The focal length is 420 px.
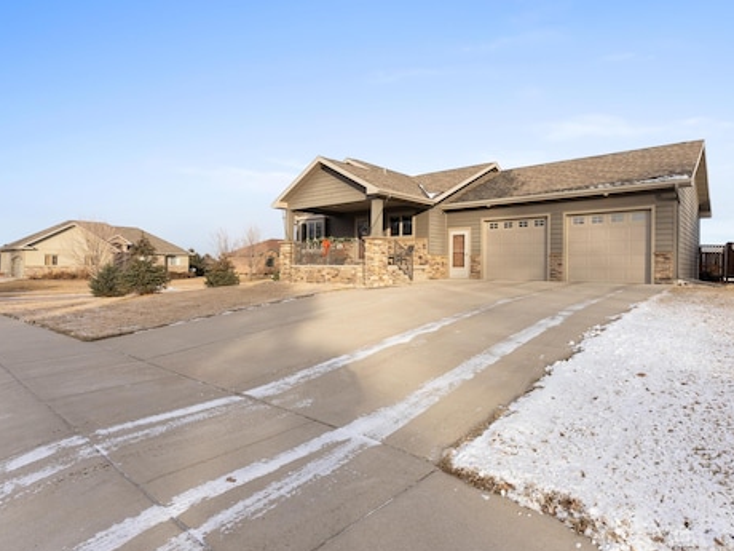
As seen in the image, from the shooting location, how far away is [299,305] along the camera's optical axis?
11.3 meters

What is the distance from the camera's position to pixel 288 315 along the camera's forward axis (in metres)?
9.95

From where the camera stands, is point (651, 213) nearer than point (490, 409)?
No

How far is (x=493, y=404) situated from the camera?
4.07m

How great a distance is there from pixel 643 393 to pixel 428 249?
14.3 metres

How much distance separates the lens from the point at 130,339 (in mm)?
8814

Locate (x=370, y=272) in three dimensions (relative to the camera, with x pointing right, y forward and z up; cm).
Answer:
(27, 1608, 14)

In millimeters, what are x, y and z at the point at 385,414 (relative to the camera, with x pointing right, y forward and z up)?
(212, 4147, -1347)

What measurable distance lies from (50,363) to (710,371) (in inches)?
363

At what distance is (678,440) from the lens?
2.96 meters

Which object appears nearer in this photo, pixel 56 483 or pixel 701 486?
pixel 701 486

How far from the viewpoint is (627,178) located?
13.3 metres

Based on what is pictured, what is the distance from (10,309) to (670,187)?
73.7ft

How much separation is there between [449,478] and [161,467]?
2212mm

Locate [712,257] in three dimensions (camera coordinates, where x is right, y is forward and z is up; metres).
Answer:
(16.93, 18.49, 0.85)

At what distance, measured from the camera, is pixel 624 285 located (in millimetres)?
12807

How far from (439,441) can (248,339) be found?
5.16 m

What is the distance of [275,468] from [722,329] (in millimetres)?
6757

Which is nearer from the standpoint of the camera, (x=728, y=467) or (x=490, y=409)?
(x=728, y=467)

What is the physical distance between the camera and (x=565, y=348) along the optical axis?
556cm

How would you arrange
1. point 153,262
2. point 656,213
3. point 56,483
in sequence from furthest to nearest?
point 153,262
point 656,213
point 56,483

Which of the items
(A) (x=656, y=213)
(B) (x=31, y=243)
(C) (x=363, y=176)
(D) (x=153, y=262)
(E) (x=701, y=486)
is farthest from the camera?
(B) (x=31, y=243)

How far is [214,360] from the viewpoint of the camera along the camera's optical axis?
22.1 feet
